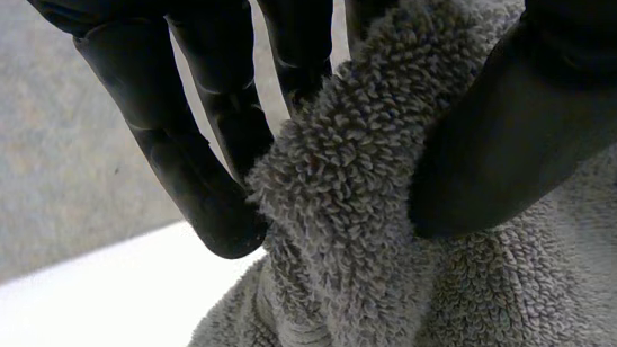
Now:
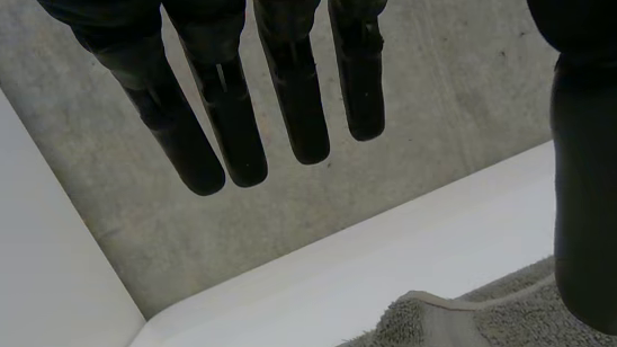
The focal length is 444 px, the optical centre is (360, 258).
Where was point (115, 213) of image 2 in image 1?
out of view
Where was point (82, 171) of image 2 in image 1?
out of view
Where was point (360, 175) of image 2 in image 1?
[153, 183]
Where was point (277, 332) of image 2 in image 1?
out of view
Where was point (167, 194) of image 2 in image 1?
out of view
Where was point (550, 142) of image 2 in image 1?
hidden
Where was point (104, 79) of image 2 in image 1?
out of view
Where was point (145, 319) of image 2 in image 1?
out of view
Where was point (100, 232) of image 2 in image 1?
out of view
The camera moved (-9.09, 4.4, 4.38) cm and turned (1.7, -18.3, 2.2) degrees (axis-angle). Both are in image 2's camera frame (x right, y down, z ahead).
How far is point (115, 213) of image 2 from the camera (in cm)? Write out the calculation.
In image 1: out of view, so can't triangulate
Depth by eye ~ 63.7 cm
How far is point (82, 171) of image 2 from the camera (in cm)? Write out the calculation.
In image 1: out of view, so can't triangulate
Depth by eye ~ 61.5 cm
